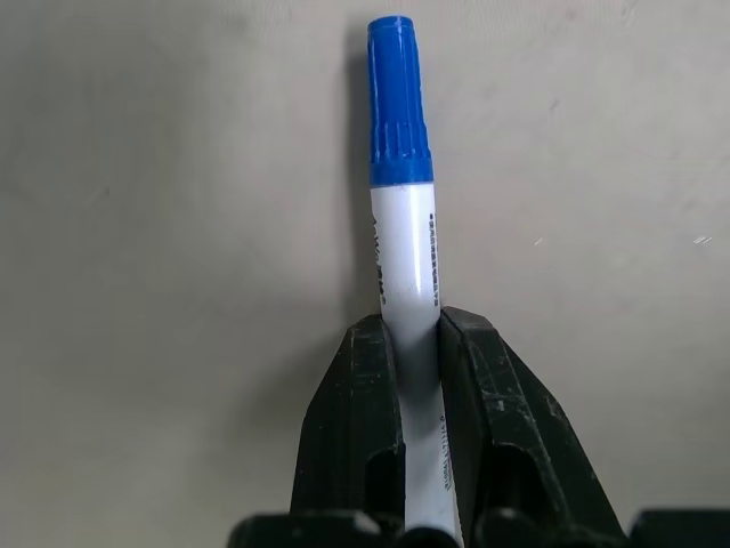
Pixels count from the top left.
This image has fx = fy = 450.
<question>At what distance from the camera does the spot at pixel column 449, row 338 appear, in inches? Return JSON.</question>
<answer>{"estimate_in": 3.5}</answer>
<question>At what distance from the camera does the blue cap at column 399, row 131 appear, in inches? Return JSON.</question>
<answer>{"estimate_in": 3.6}</answer>
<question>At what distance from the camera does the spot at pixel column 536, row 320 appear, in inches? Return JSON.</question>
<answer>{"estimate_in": 4.6}</answer>
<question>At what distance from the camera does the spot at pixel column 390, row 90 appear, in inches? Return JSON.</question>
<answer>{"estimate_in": 3.6}</answer>
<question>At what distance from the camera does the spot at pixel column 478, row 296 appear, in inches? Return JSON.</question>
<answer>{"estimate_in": 4.5}</answer>
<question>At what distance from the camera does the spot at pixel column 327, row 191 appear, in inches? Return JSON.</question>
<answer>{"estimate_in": 4.2}</answer>
